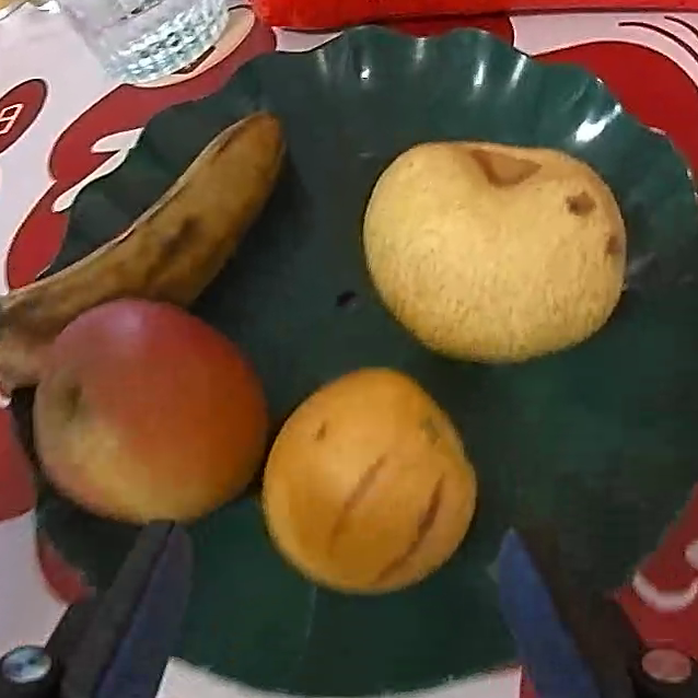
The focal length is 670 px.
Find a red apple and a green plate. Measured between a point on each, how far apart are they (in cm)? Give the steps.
Red apple: at (150, 418), depth ≈ 16.3 cm
Green plate: at (588, 443), depth ≈ 17.7 cm
Difference in the image plane ≈ 11.7 cm
Depth difference = 17.7 - 16.3 = 1.4 cm
Total distance = √(difference in the image plane² + depth difference²) = √(11.7² + 1.4²) = 11.8 cm
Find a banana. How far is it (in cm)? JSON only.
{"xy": [174, 251], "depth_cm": 21.5}
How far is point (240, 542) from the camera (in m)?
0.19
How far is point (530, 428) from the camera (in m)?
0.19
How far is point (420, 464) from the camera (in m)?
0.14
